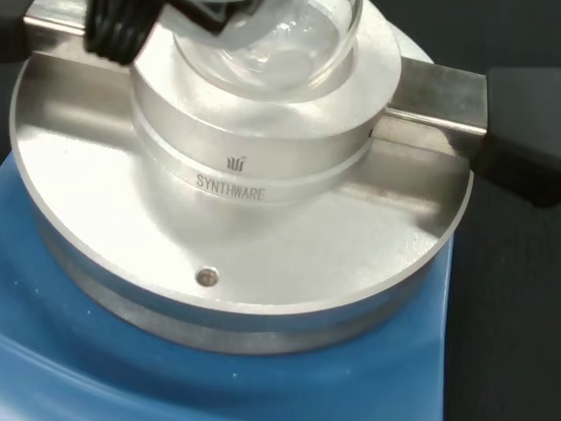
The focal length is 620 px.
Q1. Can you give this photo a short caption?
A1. Round metal holder on a blue base

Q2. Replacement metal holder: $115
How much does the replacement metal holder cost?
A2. $115

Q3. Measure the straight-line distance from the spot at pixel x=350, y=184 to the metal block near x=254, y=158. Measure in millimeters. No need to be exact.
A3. 35 mm

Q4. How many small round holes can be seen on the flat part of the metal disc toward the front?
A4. One

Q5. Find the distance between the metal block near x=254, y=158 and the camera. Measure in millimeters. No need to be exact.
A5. 162 mm

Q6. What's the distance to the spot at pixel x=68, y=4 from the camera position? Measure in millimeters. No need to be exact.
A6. 178 mm

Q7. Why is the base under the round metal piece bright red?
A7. The base under the metal piece is actually blue, not red.

